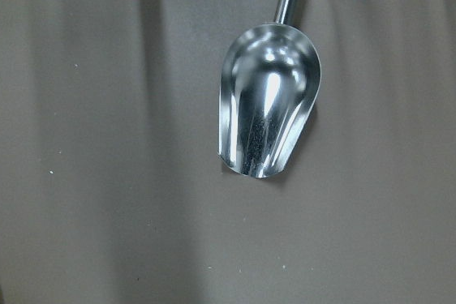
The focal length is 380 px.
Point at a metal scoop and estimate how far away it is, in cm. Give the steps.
Pixel: (271, 70)
Endpoints: (220, 83), (316, 92)
Span in pixels = √((316 - 220)² + (92 - 83)²) = 96 px
Actual span ≈ 9.5 cm
Distance = focal length × actual span / span in pixels = 380 × 9.5 / 96 = 37.6 cm
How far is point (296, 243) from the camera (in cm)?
39.8
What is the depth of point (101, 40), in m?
0.409
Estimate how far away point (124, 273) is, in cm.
40.0
